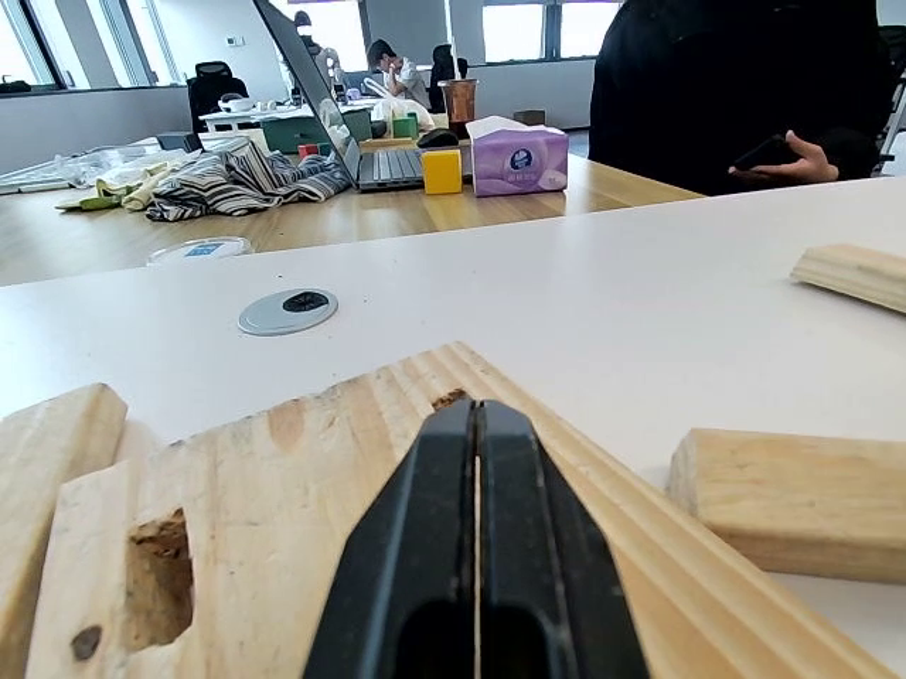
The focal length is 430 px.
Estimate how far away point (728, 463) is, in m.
0.124
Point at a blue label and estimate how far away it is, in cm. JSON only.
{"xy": [213, 246], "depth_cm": 41.2}
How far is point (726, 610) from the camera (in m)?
0.089
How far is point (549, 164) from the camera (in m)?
0.531
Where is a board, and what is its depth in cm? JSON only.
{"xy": [810, 505], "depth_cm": 11.3}
